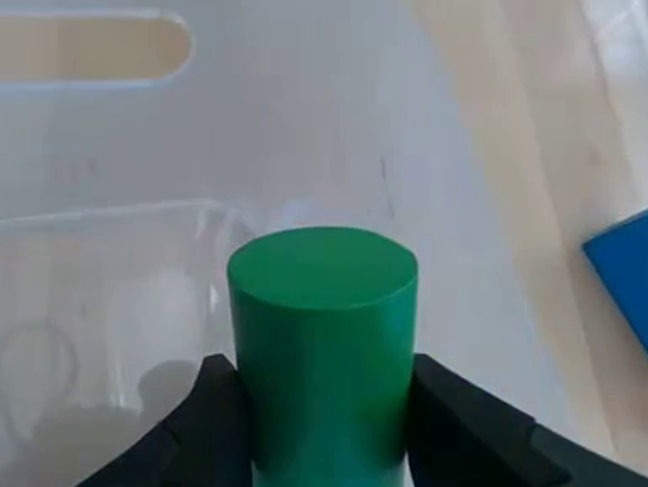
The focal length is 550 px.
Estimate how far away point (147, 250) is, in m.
0.162
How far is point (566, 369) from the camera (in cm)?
19.8
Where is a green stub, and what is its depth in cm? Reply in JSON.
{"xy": [324, 280], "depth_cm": 8.4}
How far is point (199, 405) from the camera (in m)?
0.082
